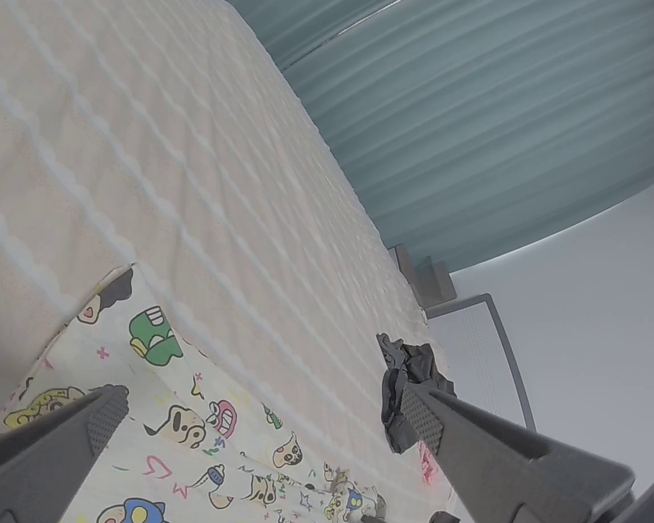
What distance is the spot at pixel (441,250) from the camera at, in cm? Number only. 202.2
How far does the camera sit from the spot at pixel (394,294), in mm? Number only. 1277
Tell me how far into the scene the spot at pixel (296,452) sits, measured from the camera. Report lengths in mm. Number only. 332
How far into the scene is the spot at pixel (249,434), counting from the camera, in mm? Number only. 281
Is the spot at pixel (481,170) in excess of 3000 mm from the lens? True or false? false
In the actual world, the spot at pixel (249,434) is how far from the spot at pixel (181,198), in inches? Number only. 11.0
